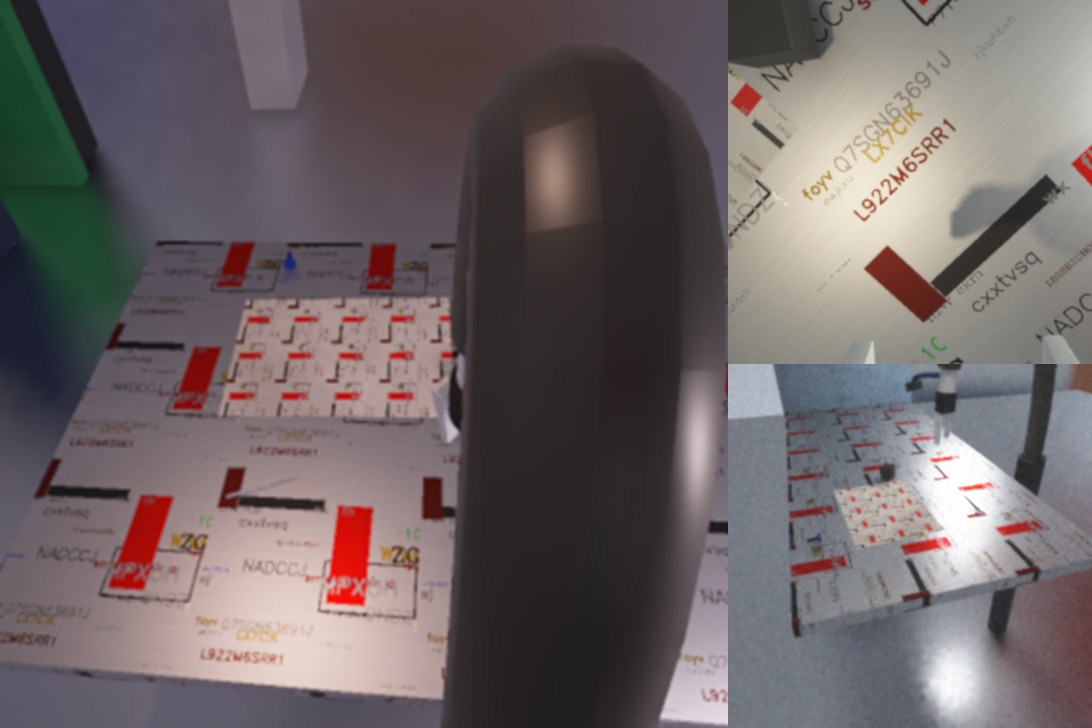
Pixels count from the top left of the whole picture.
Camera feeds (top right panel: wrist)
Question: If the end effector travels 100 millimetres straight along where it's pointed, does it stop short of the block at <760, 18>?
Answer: no

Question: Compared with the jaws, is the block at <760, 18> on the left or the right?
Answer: Measured against the claw, the block at <760, 18> lies left.

